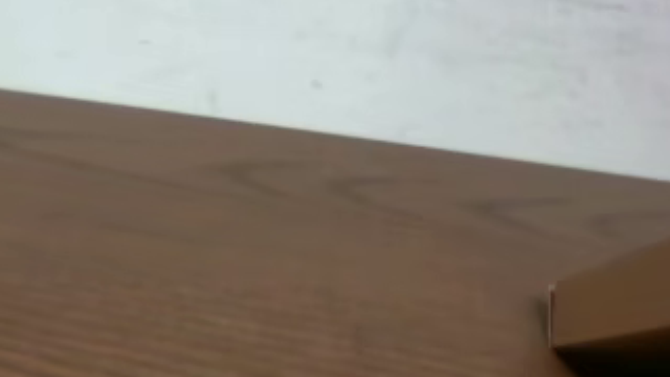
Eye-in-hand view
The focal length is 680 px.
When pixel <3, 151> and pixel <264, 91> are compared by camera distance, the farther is pixel <264, 91>.
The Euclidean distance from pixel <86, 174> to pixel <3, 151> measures 7.5 cm.
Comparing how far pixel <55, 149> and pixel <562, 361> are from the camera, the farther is pixel <55, 149>.
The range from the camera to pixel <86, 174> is 49.0 cm.
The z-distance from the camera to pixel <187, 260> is 41.9 cm.
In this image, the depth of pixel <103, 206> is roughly 45.6 cm.
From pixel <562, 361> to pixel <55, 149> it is 39.0 cm.
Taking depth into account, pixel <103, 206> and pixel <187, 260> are 8.4 cm apart.
